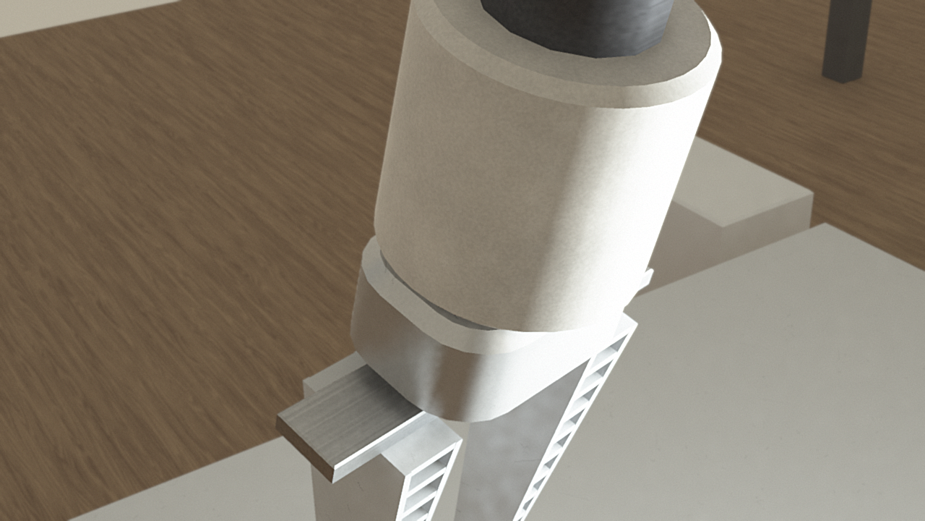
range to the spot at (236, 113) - 342cm
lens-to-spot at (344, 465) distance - 28cm
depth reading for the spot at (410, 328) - 28cm
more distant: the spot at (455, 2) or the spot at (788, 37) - The spot at (788, 37)
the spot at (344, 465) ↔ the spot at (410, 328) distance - 3cm
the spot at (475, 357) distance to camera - 28cm
